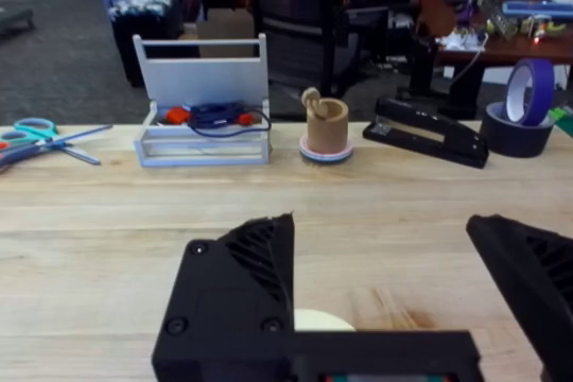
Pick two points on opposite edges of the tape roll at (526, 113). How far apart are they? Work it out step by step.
Real span ≈ 8.5 cm
Edges: (525, 124), (534, 60)
Apparent span = √((534 − 525)² + (124 − 60)²) = 65 px
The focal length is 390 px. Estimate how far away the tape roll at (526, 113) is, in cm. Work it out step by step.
Depth = focal length × real span ÷ apparent span = 390 × 8.5 ÷ 65 = 51.0 cm
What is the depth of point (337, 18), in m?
1.737
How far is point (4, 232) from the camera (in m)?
0.441
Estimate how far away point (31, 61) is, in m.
3.771
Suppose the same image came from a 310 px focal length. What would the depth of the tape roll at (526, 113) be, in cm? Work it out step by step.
Depth = focal length × real span ÷ apparent span = 310 × 8.5 ÷ 65 = 40.5 cm
